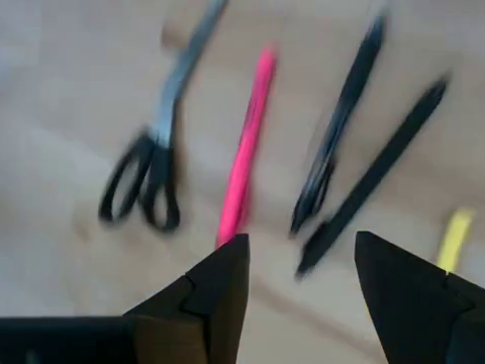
To tow the scissors at (152,166) farther from the yellow pencil at (455,238), which way should the robot drag it, right or left?
left

If I put my fingers on the left side of the yellow pencil at (455,238), from the camera's view, are they between the yellow pencil at (455,238) and the pink pen at (248,142)?
yes

Slicing the image top to bottom at a point between the pink pen at (248,142) and the scissors at (152,166), would the scissors at (152,166) be in the left or right half?
left

